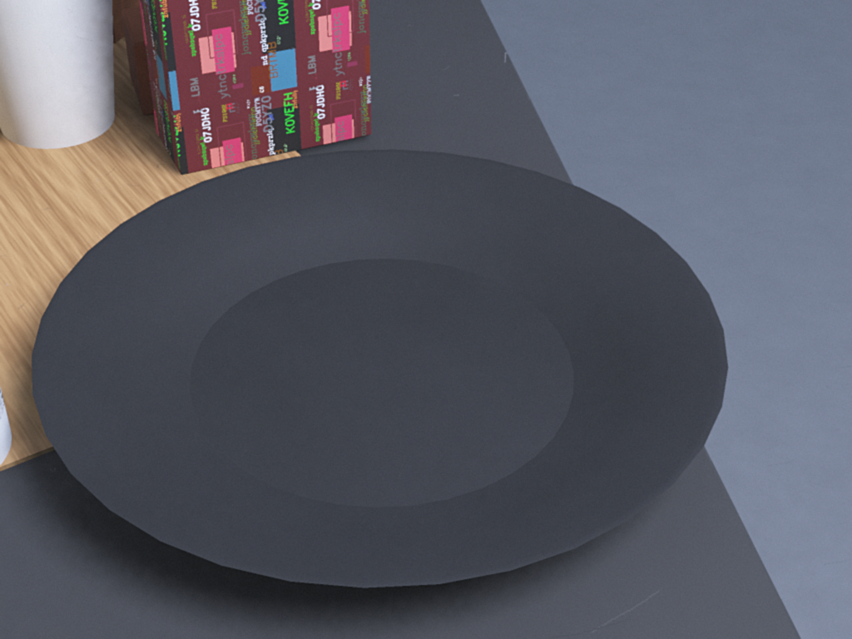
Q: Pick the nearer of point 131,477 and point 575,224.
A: It's point 131,477.
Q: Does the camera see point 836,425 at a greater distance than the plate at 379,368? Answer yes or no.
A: yes
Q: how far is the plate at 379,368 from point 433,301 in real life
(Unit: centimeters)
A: Around 4.5 centimetres, point to point.
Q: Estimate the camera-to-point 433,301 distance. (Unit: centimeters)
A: That's 51.2 centimetres.
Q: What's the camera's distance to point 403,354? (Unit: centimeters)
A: Its depth is about 48.6 centimetres.
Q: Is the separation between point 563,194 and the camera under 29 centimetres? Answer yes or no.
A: no
